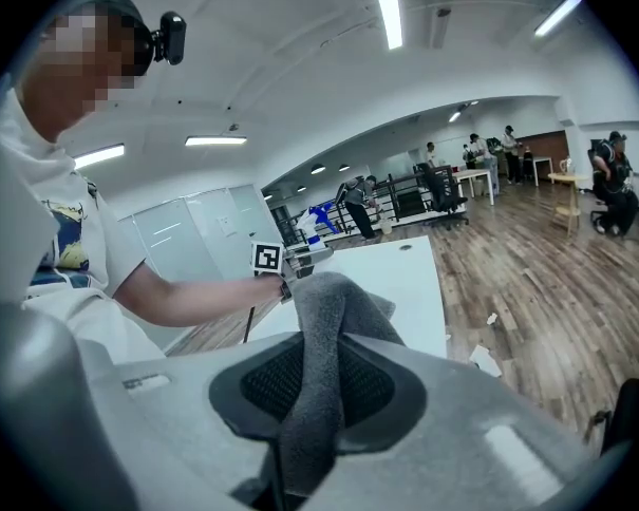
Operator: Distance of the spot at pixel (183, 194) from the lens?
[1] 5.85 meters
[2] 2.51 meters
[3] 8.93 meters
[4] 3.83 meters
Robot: 2
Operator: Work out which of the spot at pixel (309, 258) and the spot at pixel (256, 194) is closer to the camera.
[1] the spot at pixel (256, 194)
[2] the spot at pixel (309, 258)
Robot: 2
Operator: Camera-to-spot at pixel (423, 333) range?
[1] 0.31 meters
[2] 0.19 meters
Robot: 1
